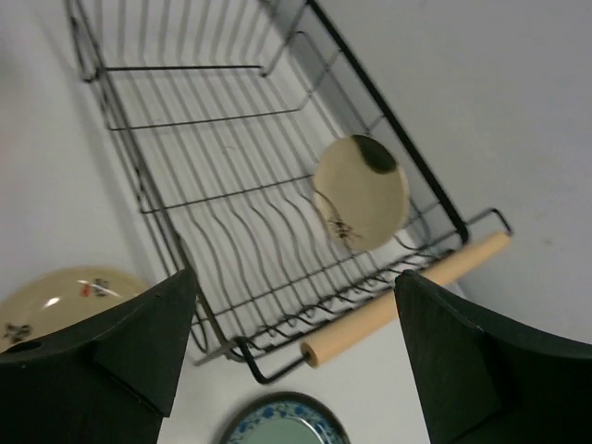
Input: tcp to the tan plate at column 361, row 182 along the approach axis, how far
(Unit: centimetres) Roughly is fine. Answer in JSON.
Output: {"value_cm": 27}
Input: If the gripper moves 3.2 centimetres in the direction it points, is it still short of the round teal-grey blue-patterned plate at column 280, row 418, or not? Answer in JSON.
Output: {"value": false}
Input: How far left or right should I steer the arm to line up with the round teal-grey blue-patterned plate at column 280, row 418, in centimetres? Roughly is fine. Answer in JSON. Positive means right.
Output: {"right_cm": -2}
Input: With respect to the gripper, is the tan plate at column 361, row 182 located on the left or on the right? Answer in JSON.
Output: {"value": "right"}
